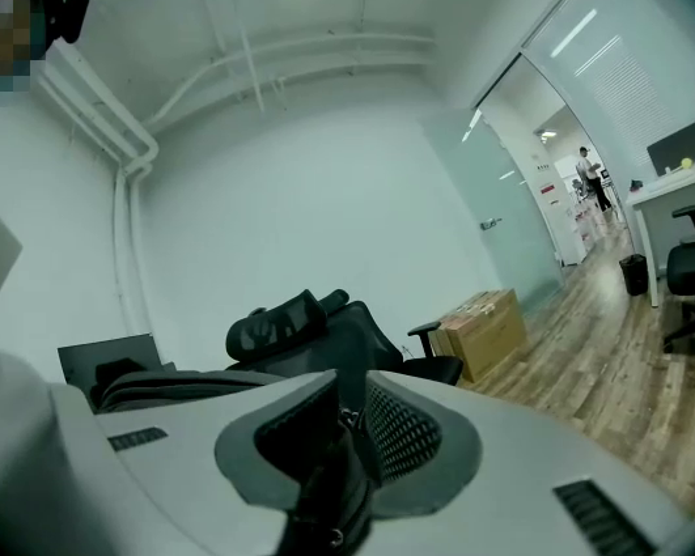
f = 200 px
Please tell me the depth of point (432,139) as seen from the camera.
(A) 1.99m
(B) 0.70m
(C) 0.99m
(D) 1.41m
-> A
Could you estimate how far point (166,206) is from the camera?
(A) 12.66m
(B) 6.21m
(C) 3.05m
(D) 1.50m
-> D
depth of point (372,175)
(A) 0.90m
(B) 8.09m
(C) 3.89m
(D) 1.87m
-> D
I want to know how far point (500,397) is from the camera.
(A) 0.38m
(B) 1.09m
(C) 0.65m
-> B
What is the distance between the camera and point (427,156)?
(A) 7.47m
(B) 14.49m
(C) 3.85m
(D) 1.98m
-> D
